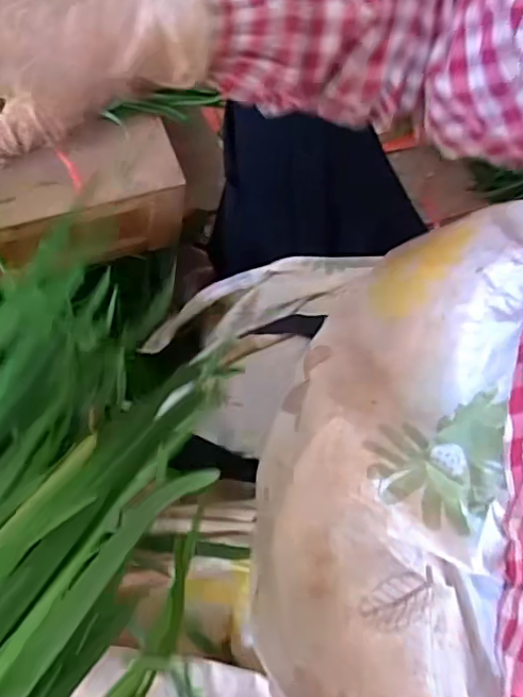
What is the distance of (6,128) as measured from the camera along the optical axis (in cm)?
26.8

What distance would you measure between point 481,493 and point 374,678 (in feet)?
0.252

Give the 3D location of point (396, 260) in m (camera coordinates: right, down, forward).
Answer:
(0.068, -0.050, 0.344)

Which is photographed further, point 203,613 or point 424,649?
point 203,613

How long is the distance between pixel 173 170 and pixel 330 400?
1.380ft

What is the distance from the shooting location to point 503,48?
28.2 cm

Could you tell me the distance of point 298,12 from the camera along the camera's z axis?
279 millimetres

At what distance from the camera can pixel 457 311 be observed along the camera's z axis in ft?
0.905

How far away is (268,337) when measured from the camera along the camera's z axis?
472 millimetres

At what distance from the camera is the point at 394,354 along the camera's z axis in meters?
0.303

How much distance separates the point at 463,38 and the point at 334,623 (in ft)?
0.862

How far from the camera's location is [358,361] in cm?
30.9

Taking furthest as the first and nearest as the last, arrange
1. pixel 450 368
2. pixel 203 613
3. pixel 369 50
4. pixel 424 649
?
1. pixel 203 613
2. pixel 369 50
3. pixel 450 368
4. pixel 424 649

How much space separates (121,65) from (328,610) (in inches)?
9.56

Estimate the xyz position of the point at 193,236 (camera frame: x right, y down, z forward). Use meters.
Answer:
(-0.107, -0.171, 0.895)

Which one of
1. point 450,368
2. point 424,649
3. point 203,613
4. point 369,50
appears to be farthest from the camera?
point 203,613

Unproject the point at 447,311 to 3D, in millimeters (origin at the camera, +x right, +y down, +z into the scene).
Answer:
(75, -19, 280)

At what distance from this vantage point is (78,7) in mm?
249

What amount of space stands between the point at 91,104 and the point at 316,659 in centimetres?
25.3

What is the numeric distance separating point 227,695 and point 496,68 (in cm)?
34.9

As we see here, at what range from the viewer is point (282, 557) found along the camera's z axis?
0.946 ft

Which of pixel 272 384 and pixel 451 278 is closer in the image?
pixel 451 278

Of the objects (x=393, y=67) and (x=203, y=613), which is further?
(x=203, y=613)
